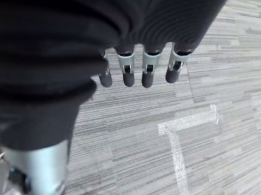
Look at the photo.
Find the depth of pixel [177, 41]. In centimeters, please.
9.3 cm
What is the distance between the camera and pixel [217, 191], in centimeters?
67.3 cm
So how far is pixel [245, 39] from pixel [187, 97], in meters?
0.532 m
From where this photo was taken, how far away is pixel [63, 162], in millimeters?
89 mm
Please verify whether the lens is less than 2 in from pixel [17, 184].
Nope
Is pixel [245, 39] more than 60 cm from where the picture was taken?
Yep
